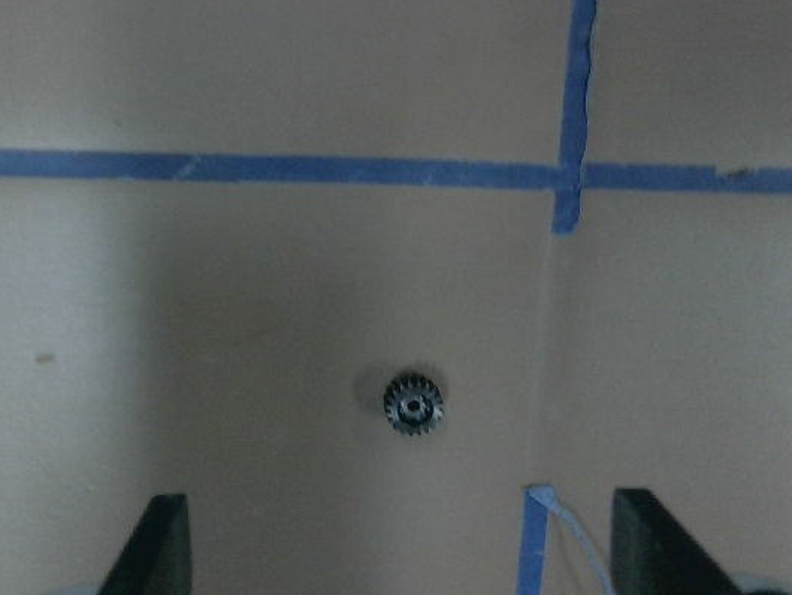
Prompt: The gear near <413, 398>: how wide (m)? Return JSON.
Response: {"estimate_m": 0.021}

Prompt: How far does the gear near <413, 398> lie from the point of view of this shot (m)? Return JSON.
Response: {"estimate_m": 0.244}

